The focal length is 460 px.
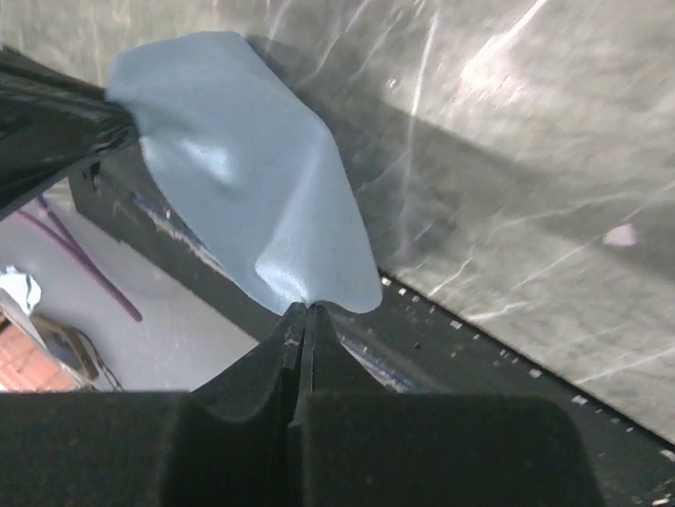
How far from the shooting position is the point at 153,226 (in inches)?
13.62

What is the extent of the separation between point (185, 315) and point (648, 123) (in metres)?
0.346

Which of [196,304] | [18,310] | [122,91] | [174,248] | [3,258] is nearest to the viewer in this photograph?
[122,91]

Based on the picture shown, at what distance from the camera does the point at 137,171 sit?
329 mm

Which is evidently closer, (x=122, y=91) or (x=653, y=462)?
(x=122, y=91)

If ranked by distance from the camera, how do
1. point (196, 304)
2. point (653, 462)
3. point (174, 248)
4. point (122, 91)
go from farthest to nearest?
point (196, 304)
point (174, 248)
point (653, 462)
point (122, 91)

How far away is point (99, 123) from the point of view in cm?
14.7

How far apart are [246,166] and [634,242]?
0.139 m

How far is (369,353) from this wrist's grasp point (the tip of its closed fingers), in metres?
0.135

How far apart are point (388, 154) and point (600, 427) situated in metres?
0.155

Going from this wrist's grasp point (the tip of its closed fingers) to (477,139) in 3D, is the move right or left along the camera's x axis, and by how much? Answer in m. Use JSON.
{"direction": "right", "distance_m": 0.064}

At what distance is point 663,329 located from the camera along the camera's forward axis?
173 mm

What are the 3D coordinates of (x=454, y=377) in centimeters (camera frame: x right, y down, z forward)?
(6.2, 6.6, 24.5)

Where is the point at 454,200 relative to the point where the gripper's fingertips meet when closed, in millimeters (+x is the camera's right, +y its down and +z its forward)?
(60, -41, 49)

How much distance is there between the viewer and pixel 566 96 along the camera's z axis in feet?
0.510

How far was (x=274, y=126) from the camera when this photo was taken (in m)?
0.155

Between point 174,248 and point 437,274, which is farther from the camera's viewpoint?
point 174,248

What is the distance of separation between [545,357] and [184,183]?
0.561 feet

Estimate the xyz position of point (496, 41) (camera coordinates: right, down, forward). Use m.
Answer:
(0.055, -0.073, 0.159)

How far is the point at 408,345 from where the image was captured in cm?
25.3

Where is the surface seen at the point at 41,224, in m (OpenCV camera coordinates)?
(-0.309, -0.030, 0.465)

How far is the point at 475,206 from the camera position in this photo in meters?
0.193

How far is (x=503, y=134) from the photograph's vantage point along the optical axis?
6.80 inches

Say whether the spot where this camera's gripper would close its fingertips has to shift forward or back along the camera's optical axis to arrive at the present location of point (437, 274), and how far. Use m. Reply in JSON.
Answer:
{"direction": "forward", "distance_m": 0.072}

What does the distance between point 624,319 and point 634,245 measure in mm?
32

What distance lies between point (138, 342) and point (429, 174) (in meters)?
0.403

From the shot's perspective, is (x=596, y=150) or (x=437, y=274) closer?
(x=596, y=150)
